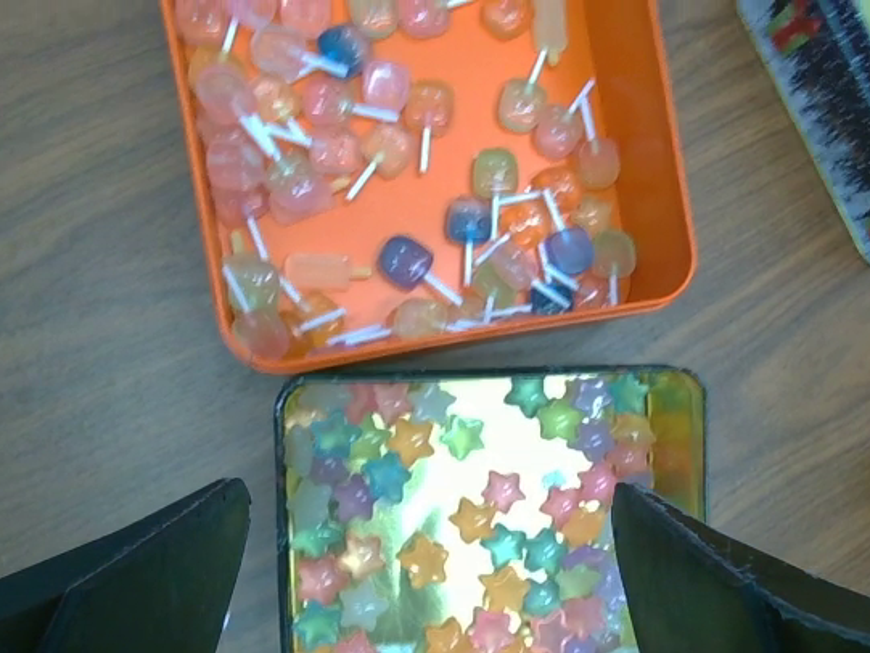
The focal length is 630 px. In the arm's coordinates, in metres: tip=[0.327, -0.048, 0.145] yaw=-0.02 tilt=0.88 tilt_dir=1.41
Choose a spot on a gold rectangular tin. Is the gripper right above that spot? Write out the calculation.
Gold rectangular tin: at (288, 563)
Going straight down, the gripper lands at: (389, 455)
Error right in the picture ≈ -0.040 m
Error up in the picture ≈ -0.041 m
Picture right, in the arm's axes = (cos(yaw), sin(yaw)) = (cos(-0.02), sin(-0.02)) = (1.000, -0.020)
Picture up, in the arm's axes = (-sin(yaw), cos(yaw)) = (0.020, 1.000)
Move = error right × picture right + error up × picture up = -0.040 × (1.000, -0.020) + (-0.041) × (0.020, 1.000) = (-0.041, -0.040) m
Goal = tip + move = (0.327, -0.048) + (-0.041, -0.040) = (0.286, -0.088) m
Length of the move = √((-0.041)² + (-0.040)²) = 0.057 m
Lined up (within 0.02 m)? 0.057 ≥ 0.02, so no
